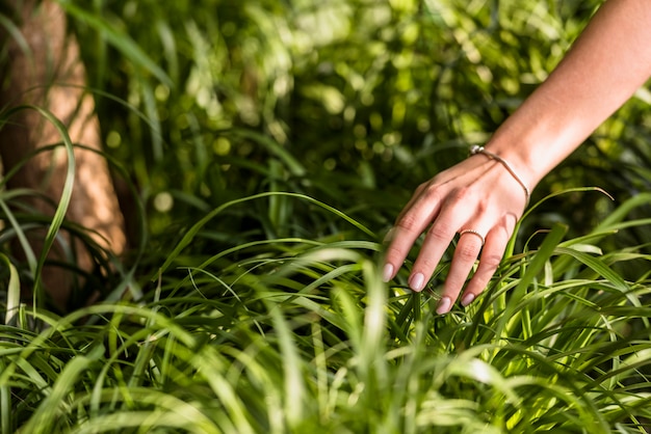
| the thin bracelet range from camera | 0.99m |
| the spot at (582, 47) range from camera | 0.98m |
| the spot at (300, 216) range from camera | 1.32m |
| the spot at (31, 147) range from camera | 1.35m |
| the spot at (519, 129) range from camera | 1.00m |
